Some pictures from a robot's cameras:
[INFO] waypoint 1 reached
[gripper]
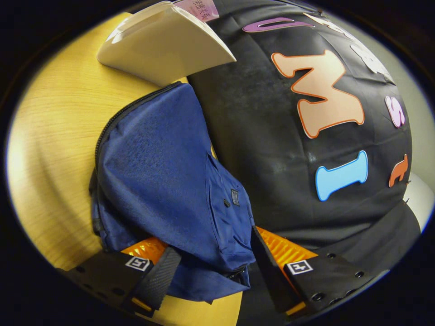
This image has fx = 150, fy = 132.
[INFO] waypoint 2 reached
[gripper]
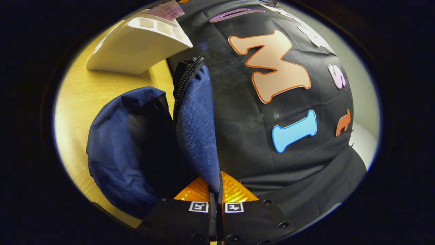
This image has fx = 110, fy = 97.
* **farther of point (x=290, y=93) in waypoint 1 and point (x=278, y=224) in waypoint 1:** point (x=278, y=224) in waypoint 1
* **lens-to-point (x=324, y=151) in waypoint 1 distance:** 43.6 centimetres
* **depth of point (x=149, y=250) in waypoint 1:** 8.3 centimetres
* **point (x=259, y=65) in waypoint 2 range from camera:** 38.9 centimetres
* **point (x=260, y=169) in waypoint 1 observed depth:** 52.2 centimetres
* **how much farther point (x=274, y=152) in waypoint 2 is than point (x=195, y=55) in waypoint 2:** 8.6 centimetres
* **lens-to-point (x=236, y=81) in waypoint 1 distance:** 46.6 centimetres
